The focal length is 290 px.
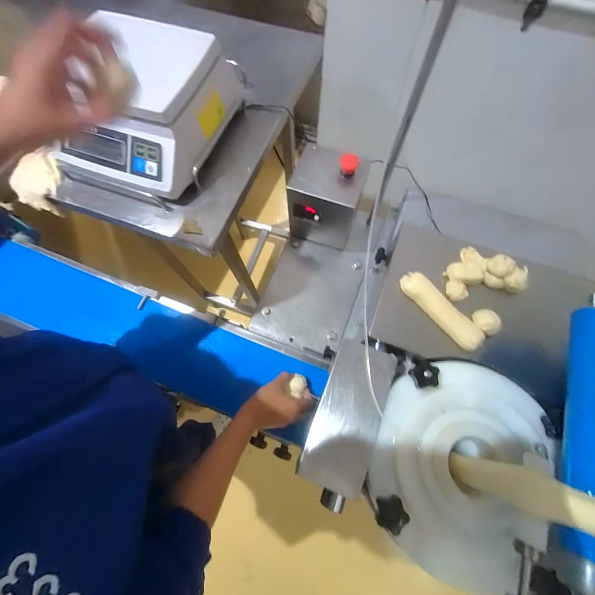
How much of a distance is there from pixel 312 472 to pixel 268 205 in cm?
139.6

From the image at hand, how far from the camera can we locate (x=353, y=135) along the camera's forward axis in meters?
1.14

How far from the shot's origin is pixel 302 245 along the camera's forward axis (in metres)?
0.74

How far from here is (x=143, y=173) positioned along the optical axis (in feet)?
1.60

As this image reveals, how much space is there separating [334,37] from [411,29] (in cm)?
24.0

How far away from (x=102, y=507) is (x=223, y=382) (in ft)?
0.89

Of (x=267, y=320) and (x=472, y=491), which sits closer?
(x=472, y=491)

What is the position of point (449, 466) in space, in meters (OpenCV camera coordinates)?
(0.196, 0.218, 0.375)

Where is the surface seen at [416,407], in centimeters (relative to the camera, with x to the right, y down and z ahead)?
(16.9, 15.7, 41.4)

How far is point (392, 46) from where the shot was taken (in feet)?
2.81

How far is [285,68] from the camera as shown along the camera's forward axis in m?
0.73

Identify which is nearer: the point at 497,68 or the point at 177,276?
the point at 497,68

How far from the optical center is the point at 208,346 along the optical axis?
2.044 feet

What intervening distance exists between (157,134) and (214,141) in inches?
4.10

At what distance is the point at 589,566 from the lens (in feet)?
0.85

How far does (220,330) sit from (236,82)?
49.7 centimetres

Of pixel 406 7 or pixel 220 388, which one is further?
pixel 406 7

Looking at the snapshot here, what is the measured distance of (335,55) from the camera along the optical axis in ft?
3.13

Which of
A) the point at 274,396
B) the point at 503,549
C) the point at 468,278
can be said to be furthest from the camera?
the point at 274,396

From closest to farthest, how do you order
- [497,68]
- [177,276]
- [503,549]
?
[503,549], [497,68], [177,276]

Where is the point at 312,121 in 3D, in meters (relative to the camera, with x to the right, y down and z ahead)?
(0.062, -0.720, 1.192)

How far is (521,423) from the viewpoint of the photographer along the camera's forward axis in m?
0.39

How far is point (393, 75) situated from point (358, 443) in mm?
1065
